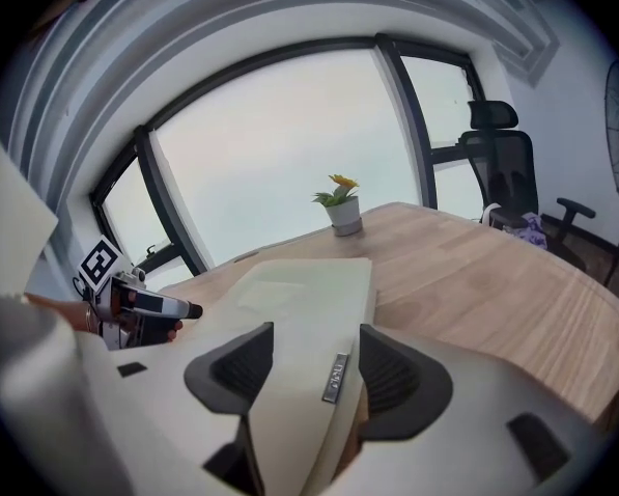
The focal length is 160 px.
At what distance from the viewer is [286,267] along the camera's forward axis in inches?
10.82

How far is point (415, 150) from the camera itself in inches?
31.91

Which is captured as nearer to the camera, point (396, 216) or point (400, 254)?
point (400, 254)

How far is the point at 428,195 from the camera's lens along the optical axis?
0.876 m

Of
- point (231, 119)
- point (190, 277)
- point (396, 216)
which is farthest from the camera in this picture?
point (190, 277)

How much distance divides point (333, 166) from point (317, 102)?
16.02 inches

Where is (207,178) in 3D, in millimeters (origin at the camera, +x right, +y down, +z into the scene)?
(-640, -432, 844)

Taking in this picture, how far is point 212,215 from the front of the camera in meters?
0.931

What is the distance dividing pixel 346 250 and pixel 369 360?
323mm

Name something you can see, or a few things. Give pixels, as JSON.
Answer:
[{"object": "small silver metal tag", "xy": [336, 377]}]

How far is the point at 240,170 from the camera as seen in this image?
84.3 centimetres

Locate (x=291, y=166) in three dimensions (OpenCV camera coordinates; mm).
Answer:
(-105, -477, 855)

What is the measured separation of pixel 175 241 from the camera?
0.880 metres

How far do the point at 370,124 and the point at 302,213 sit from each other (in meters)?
0.713

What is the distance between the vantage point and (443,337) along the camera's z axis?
12.3 cm

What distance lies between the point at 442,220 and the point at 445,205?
949 millimetres

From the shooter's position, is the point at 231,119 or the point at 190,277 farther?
the point at 190,277

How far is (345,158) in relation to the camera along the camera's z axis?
2.791 feet
